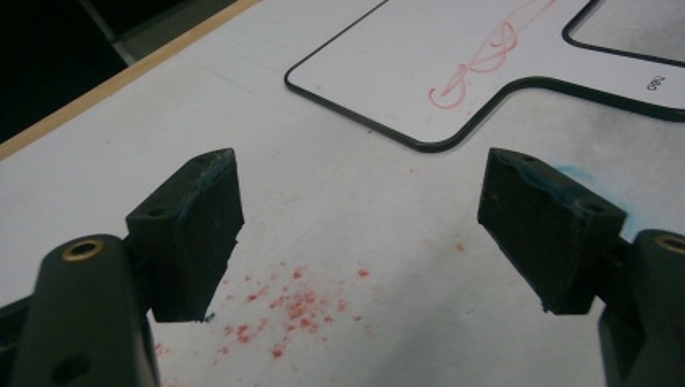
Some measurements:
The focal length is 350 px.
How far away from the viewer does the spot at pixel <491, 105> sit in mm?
205 millimeters
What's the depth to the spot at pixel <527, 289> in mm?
140 millimeters
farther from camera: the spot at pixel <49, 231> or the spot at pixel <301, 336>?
the spot at pixel <49, 231>
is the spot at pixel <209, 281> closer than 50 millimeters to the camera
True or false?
false
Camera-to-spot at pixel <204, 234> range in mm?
85 millimeters
